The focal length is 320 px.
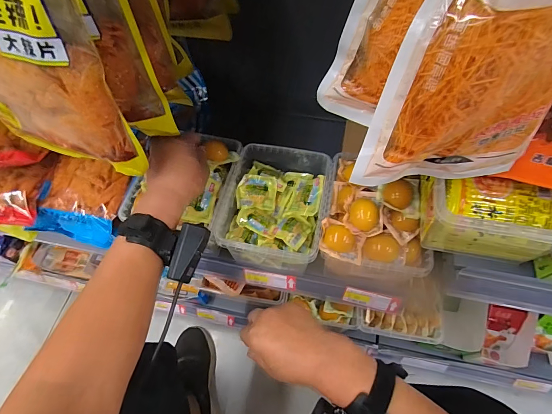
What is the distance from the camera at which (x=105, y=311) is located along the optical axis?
0.32 meters

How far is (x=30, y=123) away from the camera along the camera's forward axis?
0.36m

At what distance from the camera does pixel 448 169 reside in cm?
27.3

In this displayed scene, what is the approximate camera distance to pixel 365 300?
544mm

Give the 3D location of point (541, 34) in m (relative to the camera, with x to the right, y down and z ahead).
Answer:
(0.146, -0.095, 0.175)

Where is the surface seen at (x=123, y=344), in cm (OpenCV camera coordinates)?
(-15.1, 13.6, 31.6)

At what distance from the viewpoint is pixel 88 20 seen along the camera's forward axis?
293 mm

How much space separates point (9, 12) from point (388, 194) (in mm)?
442

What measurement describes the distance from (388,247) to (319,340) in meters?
0.17

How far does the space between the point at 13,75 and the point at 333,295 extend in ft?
1.85

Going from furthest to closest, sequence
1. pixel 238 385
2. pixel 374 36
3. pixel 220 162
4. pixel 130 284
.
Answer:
pixel 238 385 > pixel 220 162 > pixel 130 284 > pixel 374 36

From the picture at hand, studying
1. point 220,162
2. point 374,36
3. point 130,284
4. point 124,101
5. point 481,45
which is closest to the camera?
point 481,45

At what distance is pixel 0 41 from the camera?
0.909ft

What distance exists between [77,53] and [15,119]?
0.17 meters

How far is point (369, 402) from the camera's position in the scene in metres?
0.30

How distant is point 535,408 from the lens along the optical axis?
2.377 ft

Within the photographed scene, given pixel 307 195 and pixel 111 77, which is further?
pixel 307 195

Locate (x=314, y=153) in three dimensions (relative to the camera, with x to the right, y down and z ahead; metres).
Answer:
(0.068, -0.093, 0.560)

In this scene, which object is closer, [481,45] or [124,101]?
[481,45]

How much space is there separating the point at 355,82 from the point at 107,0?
238 mm

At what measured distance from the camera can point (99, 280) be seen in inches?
13.07

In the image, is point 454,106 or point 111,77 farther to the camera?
point 111,77

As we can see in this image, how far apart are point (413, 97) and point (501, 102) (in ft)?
0.18
